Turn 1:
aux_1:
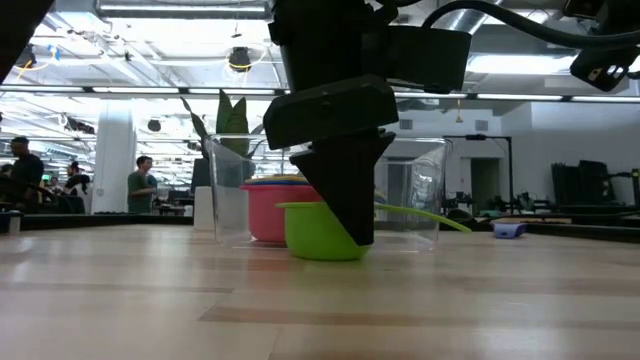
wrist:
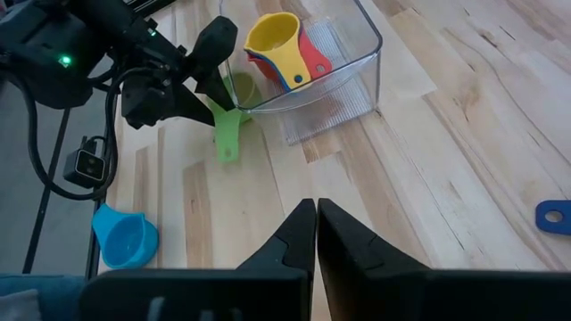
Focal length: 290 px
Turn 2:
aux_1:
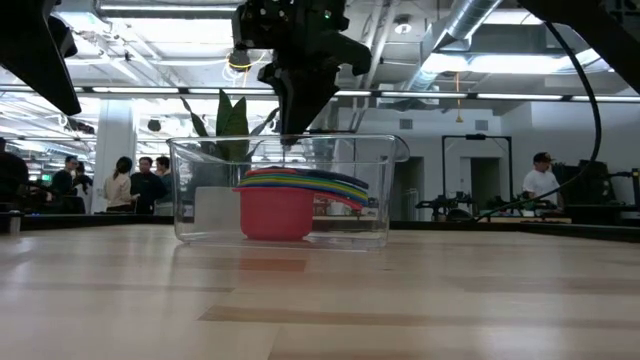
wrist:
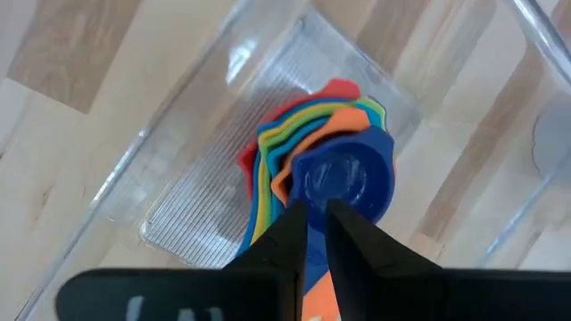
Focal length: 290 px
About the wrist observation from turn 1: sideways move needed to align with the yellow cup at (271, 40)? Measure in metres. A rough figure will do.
Around 0.03 m left.
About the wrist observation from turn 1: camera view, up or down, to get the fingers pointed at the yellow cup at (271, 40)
Shift up, then it points at the yellow cup at (271, 40).
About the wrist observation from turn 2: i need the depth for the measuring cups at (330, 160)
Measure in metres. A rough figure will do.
0.14 m, roughly.
